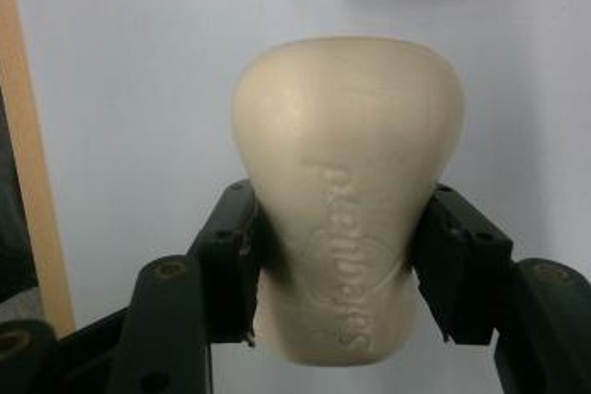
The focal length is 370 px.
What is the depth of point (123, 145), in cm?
20.3
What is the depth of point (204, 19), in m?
0.196
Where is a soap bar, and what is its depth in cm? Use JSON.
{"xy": [348, 102], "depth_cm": 6.8}
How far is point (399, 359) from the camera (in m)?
0.209
